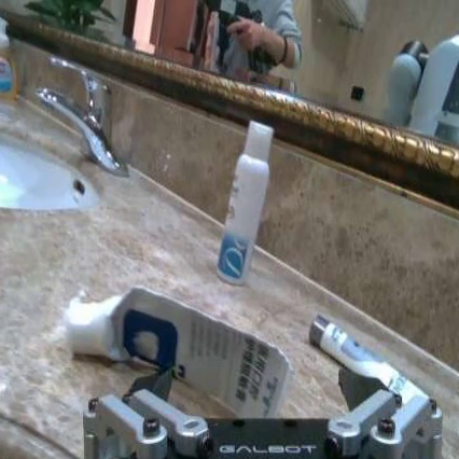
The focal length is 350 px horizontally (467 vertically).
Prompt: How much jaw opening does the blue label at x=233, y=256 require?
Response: It measures about 3 cm.

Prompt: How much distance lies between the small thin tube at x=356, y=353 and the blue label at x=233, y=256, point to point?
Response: It's about 16 cm.

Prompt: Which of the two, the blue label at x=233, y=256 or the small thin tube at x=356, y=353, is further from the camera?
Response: The blue label is the more distant one.

